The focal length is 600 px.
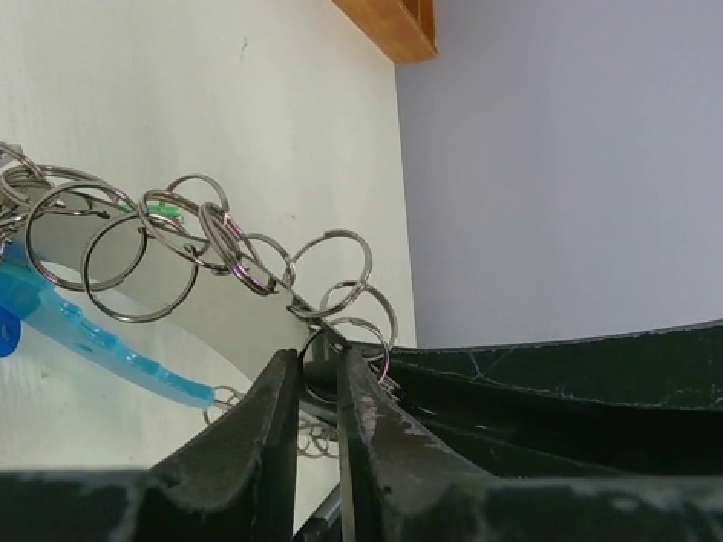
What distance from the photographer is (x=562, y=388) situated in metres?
0.145

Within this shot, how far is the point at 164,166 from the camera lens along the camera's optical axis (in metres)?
0.276

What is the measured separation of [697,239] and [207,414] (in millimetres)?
577

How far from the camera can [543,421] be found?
0.154m

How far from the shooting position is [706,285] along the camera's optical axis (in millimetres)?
659

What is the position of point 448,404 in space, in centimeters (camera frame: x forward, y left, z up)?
(16.6, -2.4, -3.7)

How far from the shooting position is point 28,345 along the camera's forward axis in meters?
0.196

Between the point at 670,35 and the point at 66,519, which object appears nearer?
the point at 66,519

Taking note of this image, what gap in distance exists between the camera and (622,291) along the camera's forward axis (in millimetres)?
688

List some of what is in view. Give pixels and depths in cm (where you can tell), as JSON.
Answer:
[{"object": "light-blue segment", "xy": [78, 329], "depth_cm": 18.7}, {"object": "keyring", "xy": [155, 233]}]

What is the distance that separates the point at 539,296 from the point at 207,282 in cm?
62.4

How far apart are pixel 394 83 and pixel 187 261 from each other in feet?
1.973

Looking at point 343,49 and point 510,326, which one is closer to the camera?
point 343,49

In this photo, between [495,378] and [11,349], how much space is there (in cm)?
15.0

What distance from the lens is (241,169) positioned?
34.5cm

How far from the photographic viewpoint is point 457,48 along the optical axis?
71.6cm

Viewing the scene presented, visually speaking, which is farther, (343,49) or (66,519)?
(343,49)

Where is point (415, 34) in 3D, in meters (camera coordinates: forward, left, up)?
(0.608, -0.054, 0.237)
